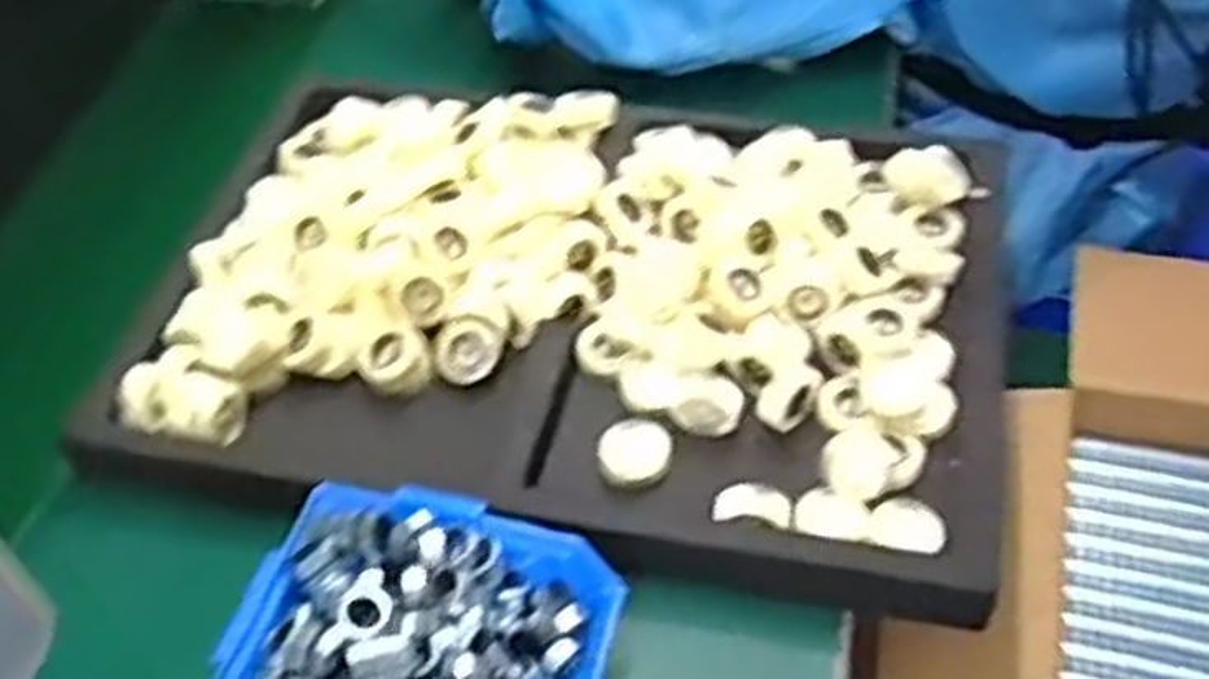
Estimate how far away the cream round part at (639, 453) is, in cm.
57.3
